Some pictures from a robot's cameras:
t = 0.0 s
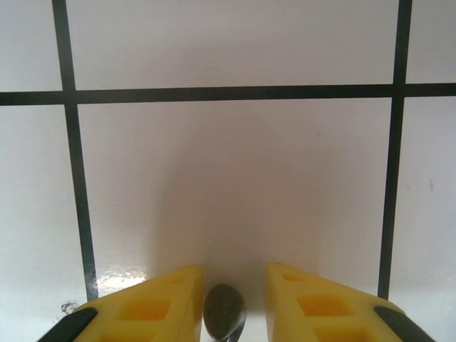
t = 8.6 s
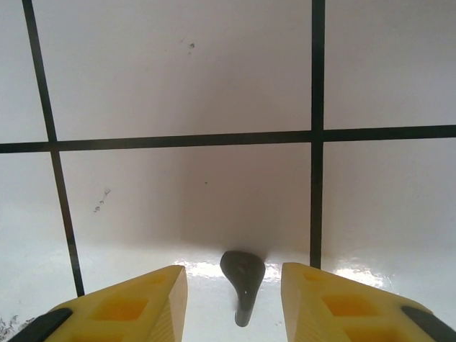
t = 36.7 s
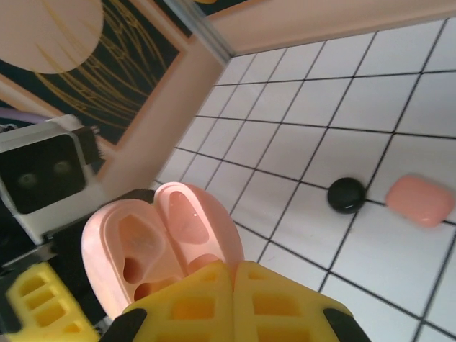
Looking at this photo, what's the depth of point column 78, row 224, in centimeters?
Close to 17.7 centimetres.
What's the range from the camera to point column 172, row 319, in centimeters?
The camera is 6.1 centimetres from point column 172, row 319.
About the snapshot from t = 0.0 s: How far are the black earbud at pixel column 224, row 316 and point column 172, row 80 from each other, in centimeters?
My estimate is 7.3 centimetres.
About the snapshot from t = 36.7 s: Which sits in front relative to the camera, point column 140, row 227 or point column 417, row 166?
Point column 140, row 227 is closest.
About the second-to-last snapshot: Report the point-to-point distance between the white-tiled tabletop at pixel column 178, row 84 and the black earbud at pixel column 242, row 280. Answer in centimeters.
About 7.3 centimetres, straight-line.
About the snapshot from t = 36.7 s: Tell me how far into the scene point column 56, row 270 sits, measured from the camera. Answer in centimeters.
Estimated at 15.6 centimetres.
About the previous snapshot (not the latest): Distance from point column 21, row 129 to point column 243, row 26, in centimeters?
Roughly 9.4 centimetres in a straight line.
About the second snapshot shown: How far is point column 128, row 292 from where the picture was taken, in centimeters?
I'd say 7.0 centimetres.
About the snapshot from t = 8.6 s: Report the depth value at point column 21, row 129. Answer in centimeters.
The camera is 11.2 centimetres from point column 21, row 129.
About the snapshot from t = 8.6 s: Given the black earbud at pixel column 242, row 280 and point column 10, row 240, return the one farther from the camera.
The more distant is point column 10, row 240.
